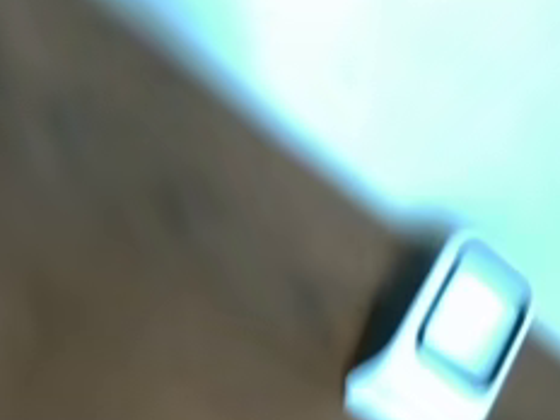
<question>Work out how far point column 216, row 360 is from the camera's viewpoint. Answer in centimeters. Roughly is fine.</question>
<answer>About 51 cm.</answer>
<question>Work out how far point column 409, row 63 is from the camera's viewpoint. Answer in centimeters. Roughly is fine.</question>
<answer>About 50 cm.</answer>
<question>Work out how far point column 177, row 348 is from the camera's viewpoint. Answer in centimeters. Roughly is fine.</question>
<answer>About 50 cm.</answer>
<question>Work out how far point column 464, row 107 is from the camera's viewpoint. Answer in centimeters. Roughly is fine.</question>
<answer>About 51 cm.</answer>
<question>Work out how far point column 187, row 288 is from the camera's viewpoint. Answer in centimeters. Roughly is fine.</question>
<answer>About 52 cm.</answer>
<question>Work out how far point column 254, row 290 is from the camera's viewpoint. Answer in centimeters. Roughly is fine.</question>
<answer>About 55 cm.</answer>
